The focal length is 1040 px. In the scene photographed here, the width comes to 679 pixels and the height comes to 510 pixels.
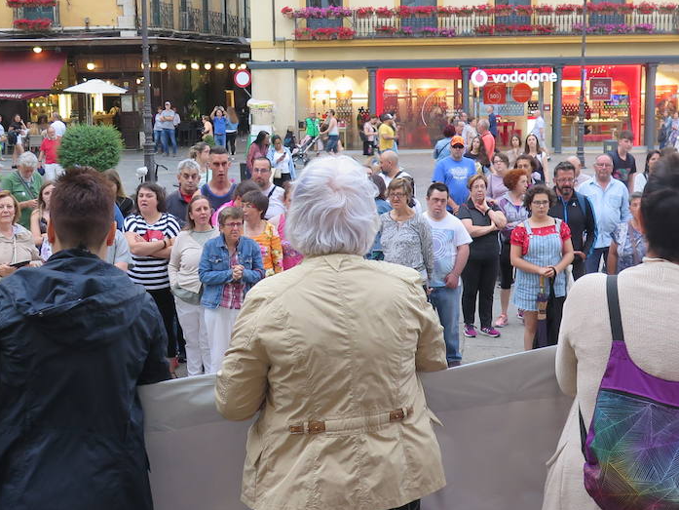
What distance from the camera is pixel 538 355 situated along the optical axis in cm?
354

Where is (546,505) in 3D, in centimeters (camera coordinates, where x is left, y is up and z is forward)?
(-57, -69, 290)

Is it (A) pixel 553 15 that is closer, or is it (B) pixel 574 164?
(B) pixel 574 164

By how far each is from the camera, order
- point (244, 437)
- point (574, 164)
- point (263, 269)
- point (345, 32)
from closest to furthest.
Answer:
point (244, 437) → point (263, 269) → point (574, 164) → point (345, 32)

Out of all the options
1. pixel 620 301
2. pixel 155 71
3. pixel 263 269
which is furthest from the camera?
pixel 155 71

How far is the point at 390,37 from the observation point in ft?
111

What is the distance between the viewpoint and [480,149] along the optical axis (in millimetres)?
17300

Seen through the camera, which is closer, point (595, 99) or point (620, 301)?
point (620, 301)

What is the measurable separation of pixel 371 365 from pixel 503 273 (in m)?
8.20

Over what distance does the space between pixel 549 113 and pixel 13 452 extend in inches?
1320

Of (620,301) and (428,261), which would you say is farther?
(428,261)

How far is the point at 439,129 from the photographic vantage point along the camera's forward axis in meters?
35.1

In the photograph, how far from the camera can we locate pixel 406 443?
292cm

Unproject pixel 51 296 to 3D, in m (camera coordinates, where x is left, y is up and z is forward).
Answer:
(0.81, -0.12, 2.92)

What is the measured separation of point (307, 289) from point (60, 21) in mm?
36757

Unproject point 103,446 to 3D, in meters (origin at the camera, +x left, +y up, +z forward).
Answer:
(0.68, -0.55, 3.02)

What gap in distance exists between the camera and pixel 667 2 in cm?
3353

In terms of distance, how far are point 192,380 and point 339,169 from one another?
944 mm

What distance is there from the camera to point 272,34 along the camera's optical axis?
112 feet

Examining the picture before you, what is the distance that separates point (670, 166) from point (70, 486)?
1.89m

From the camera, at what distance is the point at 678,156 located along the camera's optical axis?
115 inches

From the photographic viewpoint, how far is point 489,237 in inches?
385

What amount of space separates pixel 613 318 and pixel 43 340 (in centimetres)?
156
